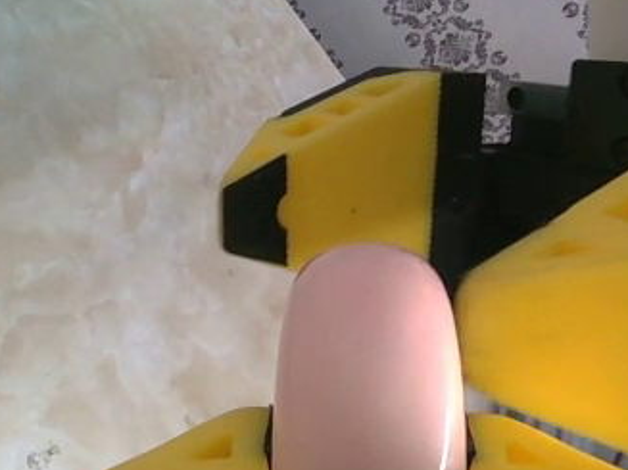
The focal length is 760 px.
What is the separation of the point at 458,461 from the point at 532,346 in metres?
0.025

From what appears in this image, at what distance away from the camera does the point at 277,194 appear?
15.4cm

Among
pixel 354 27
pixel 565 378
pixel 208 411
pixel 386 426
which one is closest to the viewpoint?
pixel 386 426

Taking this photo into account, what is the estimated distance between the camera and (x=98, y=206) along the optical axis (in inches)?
14.29

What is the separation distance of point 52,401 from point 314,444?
0.250m

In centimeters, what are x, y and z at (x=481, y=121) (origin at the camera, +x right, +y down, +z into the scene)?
(4.1, -2.8, 18.1)

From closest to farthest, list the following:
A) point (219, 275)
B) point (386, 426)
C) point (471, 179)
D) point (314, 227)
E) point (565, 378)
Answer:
1. point (386, 426)
2. point (565, 378)
3. point (314, 227)
4. point (471, 179)
5. point (219, 275)

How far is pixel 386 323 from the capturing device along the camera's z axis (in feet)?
0.254

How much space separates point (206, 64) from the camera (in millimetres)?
490

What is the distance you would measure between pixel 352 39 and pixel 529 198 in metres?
0.557

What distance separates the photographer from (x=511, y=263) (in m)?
0.095

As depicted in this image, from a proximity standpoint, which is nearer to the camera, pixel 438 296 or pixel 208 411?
pixel 438 296

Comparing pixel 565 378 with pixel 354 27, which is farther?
pixel 354 27

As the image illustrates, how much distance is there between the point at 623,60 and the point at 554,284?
0.097m

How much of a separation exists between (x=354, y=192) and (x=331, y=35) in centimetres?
58.2

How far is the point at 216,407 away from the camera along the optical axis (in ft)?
1.178

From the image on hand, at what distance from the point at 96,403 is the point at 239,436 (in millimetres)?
246

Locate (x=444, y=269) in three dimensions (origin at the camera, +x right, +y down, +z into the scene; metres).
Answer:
(0.032, 0.008, 0.185)

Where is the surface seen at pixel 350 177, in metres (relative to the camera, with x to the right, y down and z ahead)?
(0.008, -0.013, 0.163)

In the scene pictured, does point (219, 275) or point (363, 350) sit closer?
point (363, 350)

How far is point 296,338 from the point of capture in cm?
8.0

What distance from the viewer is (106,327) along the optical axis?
335mm

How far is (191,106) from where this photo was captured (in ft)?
1.493
